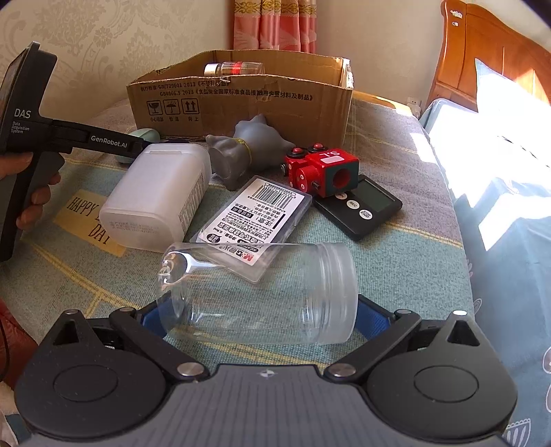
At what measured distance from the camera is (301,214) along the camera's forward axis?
0.195m

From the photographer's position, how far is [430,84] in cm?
104.3

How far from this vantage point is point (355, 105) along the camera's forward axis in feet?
1.239

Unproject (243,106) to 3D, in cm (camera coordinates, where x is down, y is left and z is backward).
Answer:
(-13.1, 2.2, -23.4)

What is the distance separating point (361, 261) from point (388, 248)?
1.16 inches

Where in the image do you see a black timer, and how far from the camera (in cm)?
(365, 206), 20.0 cm

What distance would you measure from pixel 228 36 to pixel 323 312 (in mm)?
1015

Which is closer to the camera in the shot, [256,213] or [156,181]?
[156,181]

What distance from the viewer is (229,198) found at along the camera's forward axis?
0.215 meters

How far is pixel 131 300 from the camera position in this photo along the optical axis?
151 mm

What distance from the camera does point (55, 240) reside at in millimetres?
181

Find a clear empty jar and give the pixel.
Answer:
(258, 292)

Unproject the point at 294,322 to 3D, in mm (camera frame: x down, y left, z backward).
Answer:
(37, -12, -105)

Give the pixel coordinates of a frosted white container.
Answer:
(158, 196)

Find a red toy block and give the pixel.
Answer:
(324,169)

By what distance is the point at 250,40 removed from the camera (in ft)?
2.374

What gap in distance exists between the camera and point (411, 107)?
3.868 feet

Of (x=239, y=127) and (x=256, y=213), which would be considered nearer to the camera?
(x=256, y=213)

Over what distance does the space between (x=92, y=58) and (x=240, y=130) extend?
1.248 feet

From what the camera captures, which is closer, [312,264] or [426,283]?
[312,264]

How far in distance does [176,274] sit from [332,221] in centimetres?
13.2

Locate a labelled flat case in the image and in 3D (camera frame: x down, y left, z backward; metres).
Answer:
(258, 213), at (-0.016, 0.005, -0.190)
